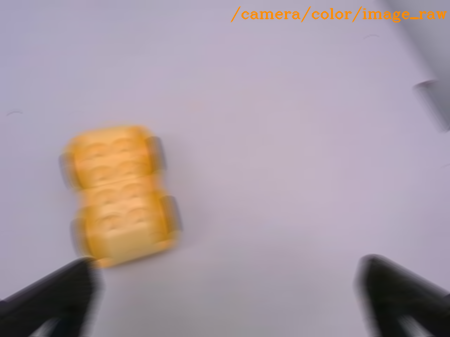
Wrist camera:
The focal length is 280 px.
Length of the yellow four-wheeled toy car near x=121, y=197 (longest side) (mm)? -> About 89mm, I think.
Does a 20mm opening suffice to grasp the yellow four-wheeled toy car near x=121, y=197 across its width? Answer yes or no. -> no
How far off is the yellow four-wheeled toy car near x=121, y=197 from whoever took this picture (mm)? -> Around 171mm.
